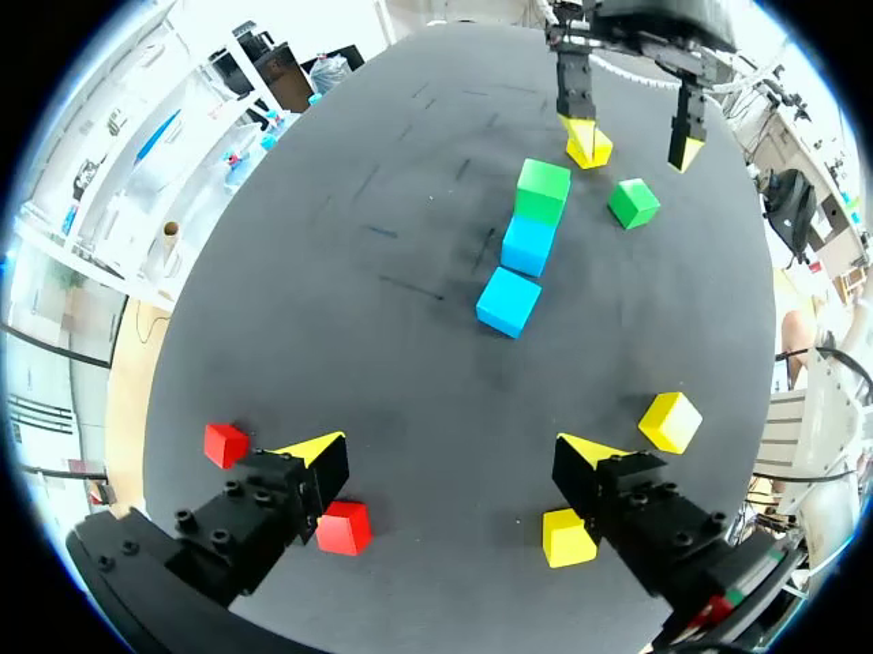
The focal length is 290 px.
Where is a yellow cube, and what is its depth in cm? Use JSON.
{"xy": [671, 421], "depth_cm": 13.5}
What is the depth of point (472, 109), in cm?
25.3
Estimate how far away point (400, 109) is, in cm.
26.8
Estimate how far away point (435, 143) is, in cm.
24.3
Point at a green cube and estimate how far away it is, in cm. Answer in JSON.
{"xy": [543, 183], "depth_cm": 14.9}
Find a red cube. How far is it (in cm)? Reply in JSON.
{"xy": [344, 525], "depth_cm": 14.3}
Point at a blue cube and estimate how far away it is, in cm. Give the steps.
Pixel: (505, 307)
Edges: (485, 290), (530, 313)
Size in the image = sqrt((530 - 485)^2 + (313 - 290)^2) = 51 px
Real size ≈ 3.0 cm
Depth = focal length * real size / size in the image = 290 * 3.0 / 51 = 17.1 cm
